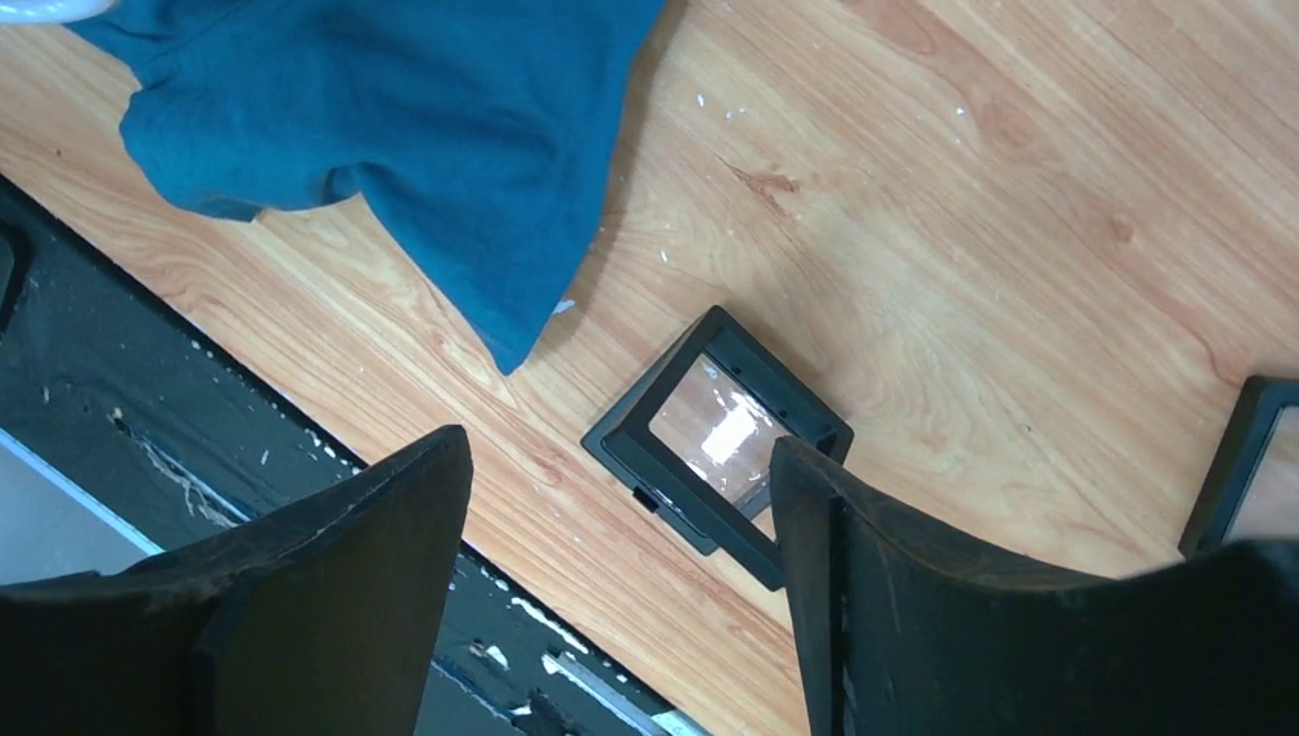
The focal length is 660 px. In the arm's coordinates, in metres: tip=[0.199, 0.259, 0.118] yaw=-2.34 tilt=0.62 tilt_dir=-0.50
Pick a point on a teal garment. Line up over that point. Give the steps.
Teal garment: pixel (435, 103)
Going straight down, the gripper lands at: (661, 370)
Error right in the picture ~ -0.084 m
Error up in the picture ~ 0.083 m
Picture right, in the arm's axes = (cos(yaw), sin(yaw)) = (cos(-2.34), sin(-2.34)) = (-0.696, -0.718)
Picture up, in the arm's axes = (-sin(yaw), cos(yaw)) = (0.718, -0.696)
Move = error right * picture right + error up * picture up = -0.084 * (-0.696, -0.718) + 0.083 * (0.718, -0.696) = (0.118, 0.003) m
New position = tip + move = (0.199, 0.259) + (0.118, 0.003) = (0.317, 0.262) m
Length of the move = sqrt(0.118**2 + 0.003**2) = 0.118 m
Lined up before moving (within 0.02 m)? 0.118 >= 0.02, so no
